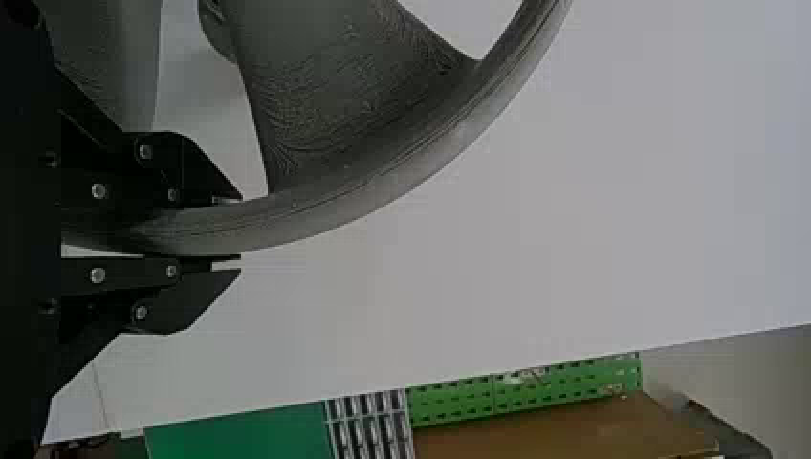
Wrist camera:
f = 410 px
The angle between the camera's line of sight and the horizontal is 82 degrees.
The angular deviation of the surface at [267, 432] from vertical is 0 degrees.
